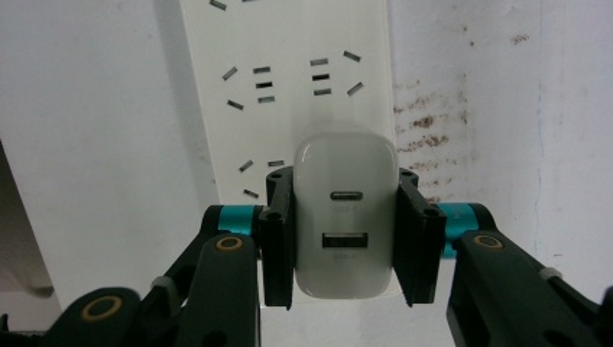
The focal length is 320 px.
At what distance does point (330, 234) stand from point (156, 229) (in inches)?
5.44

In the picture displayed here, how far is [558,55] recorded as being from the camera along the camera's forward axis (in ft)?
0.513

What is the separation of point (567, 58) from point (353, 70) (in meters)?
0.113

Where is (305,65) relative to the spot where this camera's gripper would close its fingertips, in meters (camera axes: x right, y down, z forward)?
(-0.009, -0.053, 0.023)

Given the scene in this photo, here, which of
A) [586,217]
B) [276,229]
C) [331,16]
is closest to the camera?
[276,229]

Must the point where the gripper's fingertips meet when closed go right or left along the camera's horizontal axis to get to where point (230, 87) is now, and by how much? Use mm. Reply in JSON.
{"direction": "left", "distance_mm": 42}

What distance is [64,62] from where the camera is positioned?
0.168 meters

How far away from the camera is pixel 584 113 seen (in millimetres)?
162

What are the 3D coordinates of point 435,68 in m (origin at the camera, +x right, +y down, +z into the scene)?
(0.066, -0.053, 0.160)

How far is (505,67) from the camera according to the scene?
0.159m

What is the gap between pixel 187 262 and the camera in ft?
0.236

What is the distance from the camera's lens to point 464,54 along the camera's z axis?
158mm

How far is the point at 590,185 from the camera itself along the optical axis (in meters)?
0.171

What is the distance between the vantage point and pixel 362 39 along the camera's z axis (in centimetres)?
13.2

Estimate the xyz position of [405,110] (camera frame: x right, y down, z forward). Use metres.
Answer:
(0.052, -0.033, 0.166)

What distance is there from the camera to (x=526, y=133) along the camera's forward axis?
16.6cm

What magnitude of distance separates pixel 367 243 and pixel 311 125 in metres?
0.066

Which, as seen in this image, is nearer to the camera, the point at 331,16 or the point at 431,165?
the point at 331,16

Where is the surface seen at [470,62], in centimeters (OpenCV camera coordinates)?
(8.4, -5.6, 15.9)

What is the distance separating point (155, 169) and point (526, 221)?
8.43 inches

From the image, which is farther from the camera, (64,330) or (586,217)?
(586,217)

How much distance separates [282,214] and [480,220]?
5.2 centimetres

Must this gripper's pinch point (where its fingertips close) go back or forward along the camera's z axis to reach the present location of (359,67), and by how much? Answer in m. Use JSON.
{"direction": "forward", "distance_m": 0.022}

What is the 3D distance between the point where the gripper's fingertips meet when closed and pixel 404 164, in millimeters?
76

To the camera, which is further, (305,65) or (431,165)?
(431,165)

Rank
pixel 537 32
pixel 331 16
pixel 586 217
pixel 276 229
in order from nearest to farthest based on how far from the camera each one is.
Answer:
pixel 276 229 → pixel 331 16 → pixel 537 32 → pixel 586 217

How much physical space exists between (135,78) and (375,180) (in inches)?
5.78
